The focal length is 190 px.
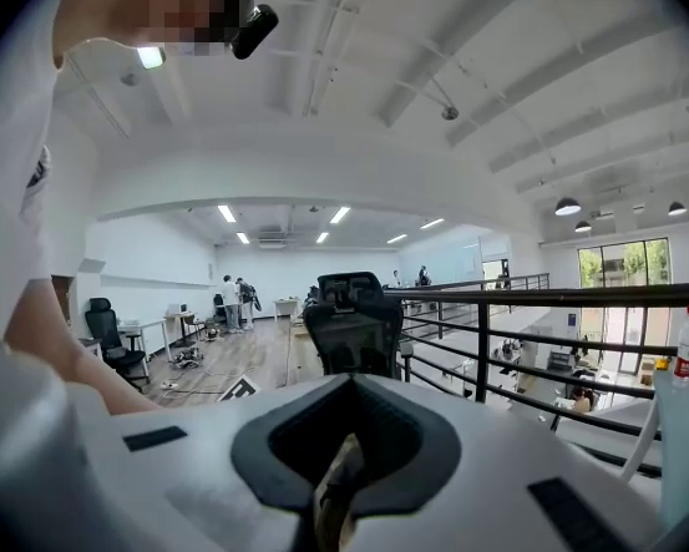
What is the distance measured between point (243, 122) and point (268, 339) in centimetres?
399.5

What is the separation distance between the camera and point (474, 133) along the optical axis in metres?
2.458

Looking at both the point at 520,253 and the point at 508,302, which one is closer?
the point at 508,302

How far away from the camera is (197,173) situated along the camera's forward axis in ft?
5.549

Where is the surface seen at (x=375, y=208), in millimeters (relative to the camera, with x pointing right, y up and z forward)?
(425, 936, 2507)

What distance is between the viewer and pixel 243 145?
1.866 meters

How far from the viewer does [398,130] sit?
2575 mm

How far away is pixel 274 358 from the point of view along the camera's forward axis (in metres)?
2.842

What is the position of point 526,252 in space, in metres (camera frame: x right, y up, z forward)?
(5.082, 0.701, 3.958)

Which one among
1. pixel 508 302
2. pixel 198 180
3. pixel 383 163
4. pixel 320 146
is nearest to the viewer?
pixel 508 302

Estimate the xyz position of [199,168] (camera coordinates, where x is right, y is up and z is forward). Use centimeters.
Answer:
(-164.9, 121.4, 170.2)

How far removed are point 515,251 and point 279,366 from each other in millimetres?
5751

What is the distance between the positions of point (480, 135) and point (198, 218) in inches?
254.73

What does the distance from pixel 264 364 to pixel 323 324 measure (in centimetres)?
226.5

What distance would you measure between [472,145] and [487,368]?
12.990ft

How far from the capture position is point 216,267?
5.126 metres

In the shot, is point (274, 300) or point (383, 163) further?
point (274, 300)

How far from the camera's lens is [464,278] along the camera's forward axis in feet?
15.250

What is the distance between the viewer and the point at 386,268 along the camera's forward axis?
600.2 cm

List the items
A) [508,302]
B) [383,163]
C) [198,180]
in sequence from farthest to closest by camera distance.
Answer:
[383,163], [198,180], [508,302]

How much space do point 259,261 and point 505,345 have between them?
22.876ft

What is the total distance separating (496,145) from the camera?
103.78 inches

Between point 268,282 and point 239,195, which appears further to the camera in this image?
point 268,282
